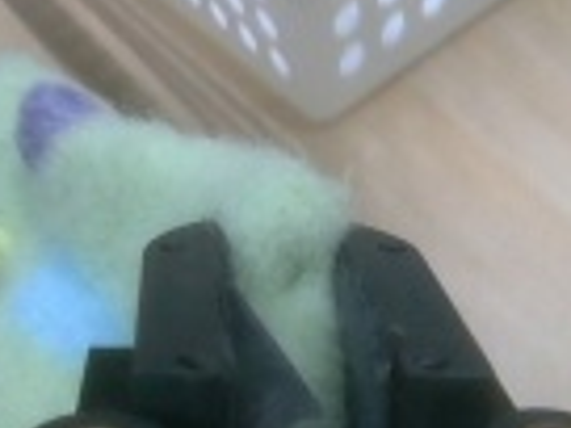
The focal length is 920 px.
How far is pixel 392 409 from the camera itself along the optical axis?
7.3 centimetres

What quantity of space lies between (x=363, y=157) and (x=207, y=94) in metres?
0.057

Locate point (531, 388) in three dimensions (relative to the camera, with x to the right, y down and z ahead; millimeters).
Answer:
(56, 41, 219)

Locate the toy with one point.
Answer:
(65, 207)

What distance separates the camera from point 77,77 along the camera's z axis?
0.304 meters

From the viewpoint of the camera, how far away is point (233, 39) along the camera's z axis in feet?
0.929

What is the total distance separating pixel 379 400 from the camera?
76 millimetres

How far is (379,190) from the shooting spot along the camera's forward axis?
257mm

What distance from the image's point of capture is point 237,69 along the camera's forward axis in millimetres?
293

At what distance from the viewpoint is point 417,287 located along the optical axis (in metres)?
0.088

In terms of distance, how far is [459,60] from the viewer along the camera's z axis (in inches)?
10.96

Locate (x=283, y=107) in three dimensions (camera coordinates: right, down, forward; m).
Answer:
(-0.002, -0.032, 0.281)
